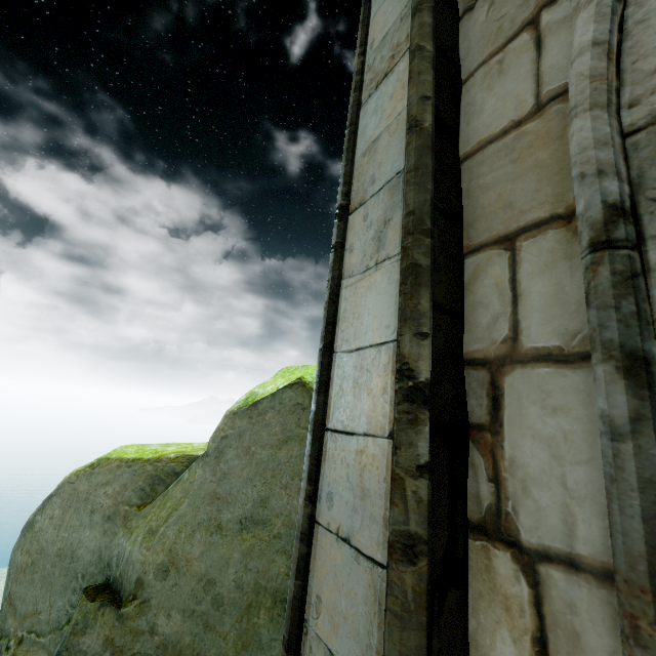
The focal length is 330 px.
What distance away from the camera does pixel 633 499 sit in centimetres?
53

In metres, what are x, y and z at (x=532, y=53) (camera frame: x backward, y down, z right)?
(-1.01, -0.84, 0.63)

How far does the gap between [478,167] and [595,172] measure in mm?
449

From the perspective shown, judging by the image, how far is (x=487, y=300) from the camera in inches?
37.3

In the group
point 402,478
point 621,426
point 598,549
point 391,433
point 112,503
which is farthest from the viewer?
point 112,503

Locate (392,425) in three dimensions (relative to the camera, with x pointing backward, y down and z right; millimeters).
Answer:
(-956, 285, 187)

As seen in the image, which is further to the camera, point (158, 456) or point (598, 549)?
point (158, 456)

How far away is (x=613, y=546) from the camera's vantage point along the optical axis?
0.56 metres

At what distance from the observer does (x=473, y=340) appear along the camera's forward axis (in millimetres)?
951

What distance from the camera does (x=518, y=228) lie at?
920 millimetres

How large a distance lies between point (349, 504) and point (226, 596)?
6.91 ft

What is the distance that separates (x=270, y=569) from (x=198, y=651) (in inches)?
27.1

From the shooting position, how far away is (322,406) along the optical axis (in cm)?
129

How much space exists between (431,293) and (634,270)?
1.44ft

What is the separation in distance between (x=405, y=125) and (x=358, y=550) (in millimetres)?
1475

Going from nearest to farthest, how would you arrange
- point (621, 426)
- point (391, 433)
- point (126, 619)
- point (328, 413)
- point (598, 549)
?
point (621, 426)
point (598, 549)
point (391, 433)
point (328, 413)
point (126, 619)

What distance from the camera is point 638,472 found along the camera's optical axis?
54cm

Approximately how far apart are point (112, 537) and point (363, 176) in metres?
3.93

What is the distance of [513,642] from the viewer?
0.70 meters

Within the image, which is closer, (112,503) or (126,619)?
(126,619)

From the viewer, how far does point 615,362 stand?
60 cm

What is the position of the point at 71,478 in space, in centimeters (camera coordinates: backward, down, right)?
(-360, 165, -282)

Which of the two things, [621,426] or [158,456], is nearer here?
[621,426]
